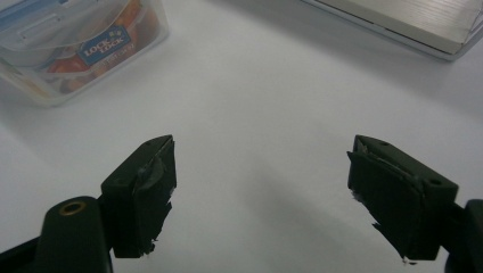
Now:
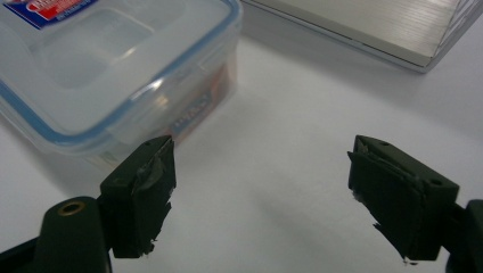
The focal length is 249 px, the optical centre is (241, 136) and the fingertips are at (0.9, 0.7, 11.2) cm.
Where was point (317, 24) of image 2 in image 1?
[336, 7]
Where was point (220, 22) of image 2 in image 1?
out of view
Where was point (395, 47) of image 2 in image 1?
[421, 31]
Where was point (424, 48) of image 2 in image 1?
[454, 33]
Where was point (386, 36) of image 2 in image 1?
[412, 21]
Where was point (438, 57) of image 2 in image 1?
[469, 44]
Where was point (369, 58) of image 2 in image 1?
[392, 44]
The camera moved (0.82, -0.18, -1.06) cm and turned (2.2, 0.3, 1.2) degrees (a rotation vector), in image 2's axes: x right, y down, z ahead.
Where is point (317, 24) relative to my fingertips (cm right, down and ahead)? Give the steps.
Same point in image 1: (336, 7)
Lens distortion: small
Without the rotation = (336, 7) rotated by (-2.2, -0.3, -1.2) degrees = (330, 17)
Disparity in x = 330 - 317 = 13 px
Pixels from centre = 330 - 241 = 89 px
Depth = (focal length × move right - pixels from centre × move ahead) / disparity = (249 × 0.82 - 89 × (-1.06)) / 13 = (204.18 - (-94.34)) / 13 = 298.52 / 13 = 23.0 cm
Right of the camera = (x - centre x) × depth / focal length = (317 - 241) × 23.0 / 249 = 7.0 cm
Down from the camera = (y - centre y) × depth / focal length = (24 - 136) × 23.0 / 249 = -10.3 cm
From the fingertips = (right, down, depth) - fingertips = (7.0, -10.3, 23.0) - (0.9, 0.7, 11.2) = (6.1, -11.0, 11.8) cm
If I closed now, would that point be between the fingertips? no
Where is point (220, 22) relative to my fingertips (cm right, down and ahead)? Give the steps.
Same point in image 1: out of view, so can't triangulate
Estimated depth ≈ 13.9 cm
Right of the camera = (x - centre x) × depth / focal length = (220 - 241) × 13.9 / 249 = -1.2 cm
Down from the camera = (y - centre y) × depth / focal length = (22 - 136) × 13.9 / 249 = -6.4 cm
From the fingertips = (right, down, depth) - fingertips = (-1.2, -6.4, 13.9) - (0.9, 0.7, 11.2) = (-2.1, -7.1, 2.7) cm
If I closed now, would that point be between the fingertips? no
